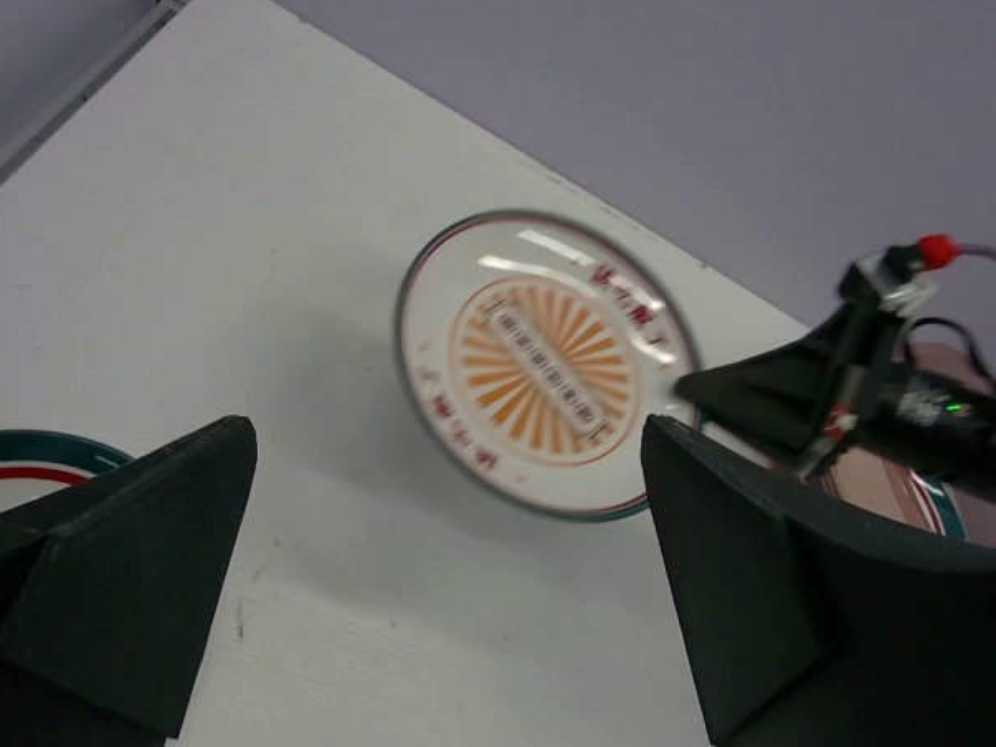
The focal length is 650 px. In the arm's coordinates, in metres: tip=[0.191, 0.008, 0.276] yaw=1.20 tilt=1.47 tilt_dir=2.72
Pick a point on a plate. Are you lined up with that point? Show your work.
Plate: pixel (542, 366)
Spot straight below the gripper: (228, 633)
Gap right in the image ≈ 0.128 m
Gap up in the image ≈ 0.135 m
Image right, in the arm's axes = (cos(yaw), sin(yaw)) = (cos(1.20), sin(1.20)) = (0.362, 0.932)
Image up, in the arm's axes = (-sin(yaw), cos(yaw)) = (-0.932, 0.362)
Move = gap right × image right + gap up × image up = 0.128 × (0.362, 0.932) + 0.135 × (-0.932, 0.362) = (-0.079, 0.168) m
Target = tip + move = (0.191, 0.008) + (-0.079, 0.168) = (0.112, 0.176) m
Distance to move = √((-0.079)² + 0.168²) = 0.186 m
Lined up (within 0.02 m)? 0.186 ≥ 0.02, so no
